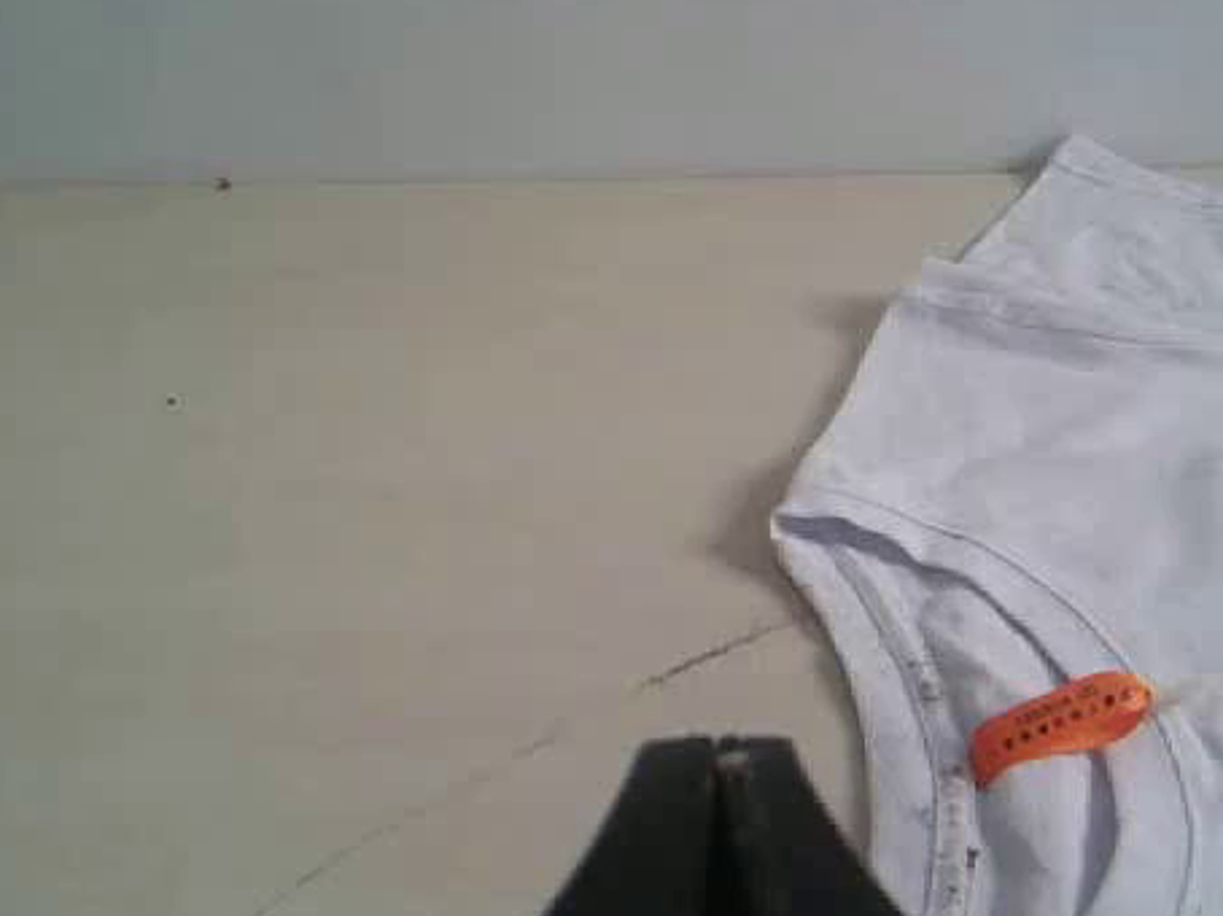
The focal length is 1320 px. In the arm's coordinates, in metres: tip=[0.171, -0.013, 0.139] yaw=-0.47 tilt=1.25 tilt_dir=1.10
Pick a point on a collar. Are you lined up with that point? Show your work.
Collar: pixel (919, 707)
Spot straight below the gripper: below the image
Offset right in the image: about 0.061 m
Offset up in the image: about 0.173 m
Image right, in the arm's axes = (cos(yaw), sin(yaw)) = (cos(-0.47), sin(-0.47)) = (0.892, -0.453)
Image up, in the arm's axes = (-sin(yaw), cos(yaw)) = (0.453, 0.892)
Move = offset right * image right + offset up * image up = 0.061 * (0.892, -0.453) + 0.173 * (0.453, 0.892) = (0.133, 0.127) m
Goal = tip + move = (0.171, -0.013) + (0.133, 0.127) = (0.304, 0.114) m
Distance to move = sqrt(0.133^2 + 0.127^2) = 0.184 m
Lined up (within 0.02 m)? 0.184 >= 0.02, so no
